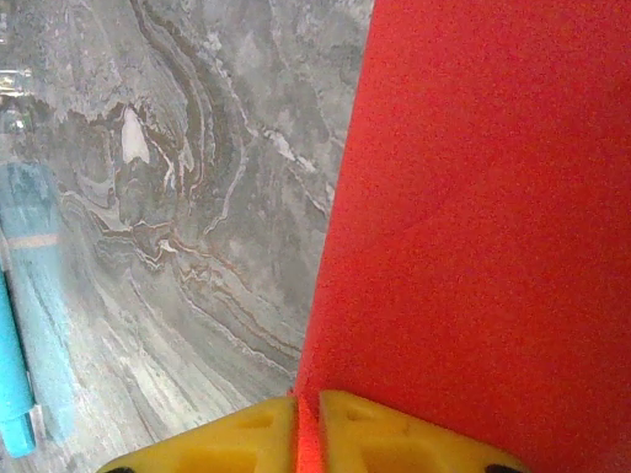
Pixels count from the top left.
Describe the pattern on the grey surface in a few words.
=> Swirling marble-like veins in white and brown
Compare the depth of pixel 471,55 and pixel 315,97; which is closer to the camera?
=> pixel 471,55
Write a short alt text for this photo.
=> Yellow gripper fingers hover at the edge of a flat red sheet on a grey marbled surface, with a blue object at the left.
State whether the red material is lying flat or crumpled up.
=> The red material is lying mostly flat.
